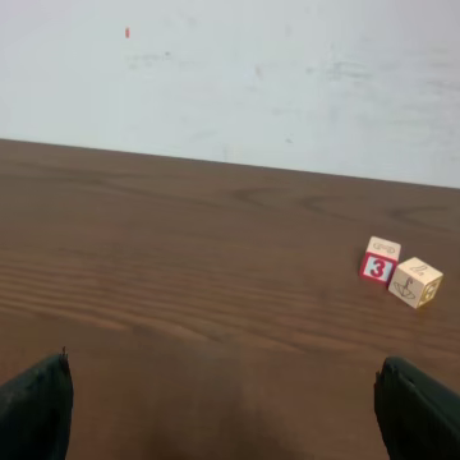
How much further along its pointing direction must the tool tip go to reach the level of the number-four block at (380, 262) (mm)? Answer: 265
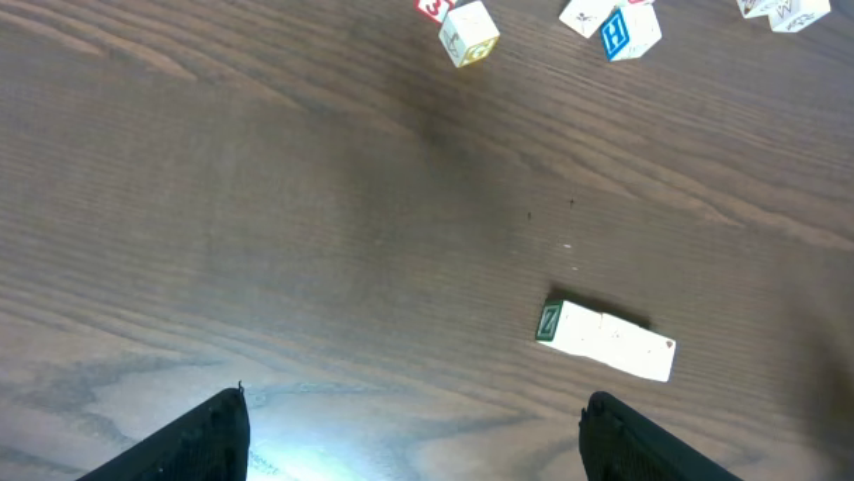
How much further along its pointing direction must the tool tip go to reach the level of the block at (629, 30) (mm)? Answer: 323
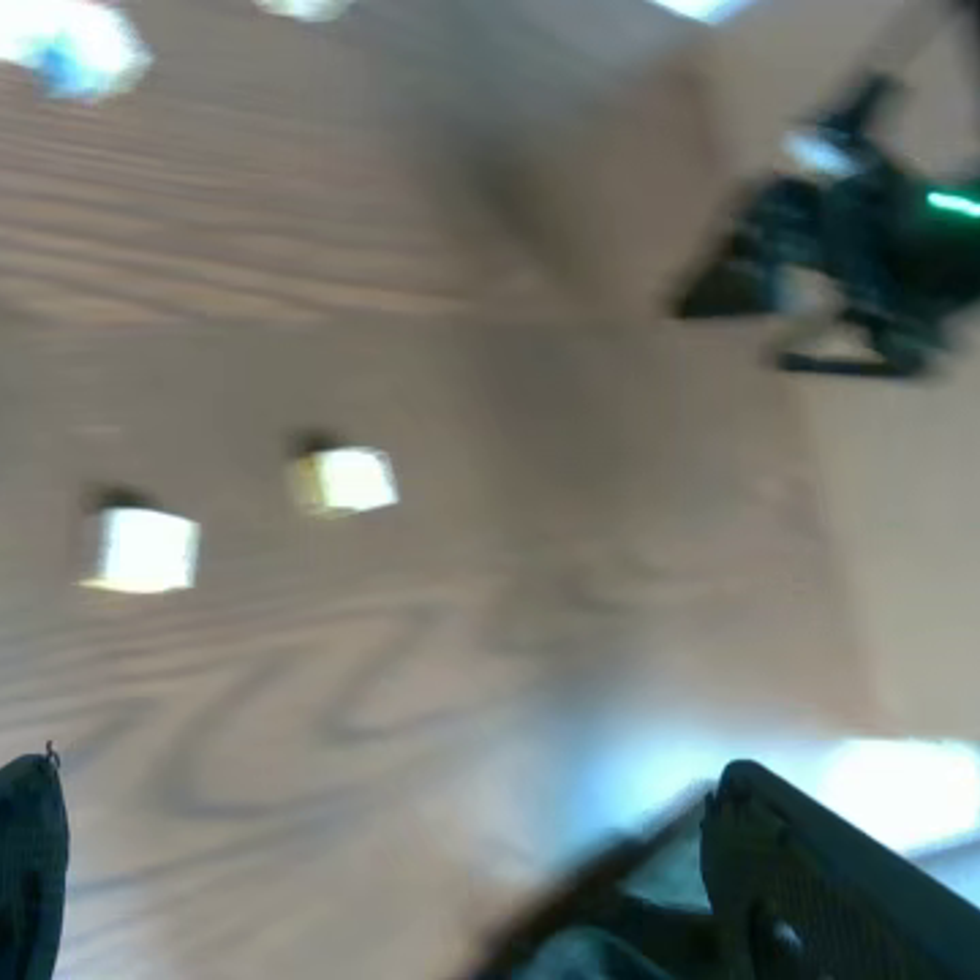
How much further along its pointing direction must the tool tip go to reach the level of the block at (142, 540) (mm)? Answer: 265
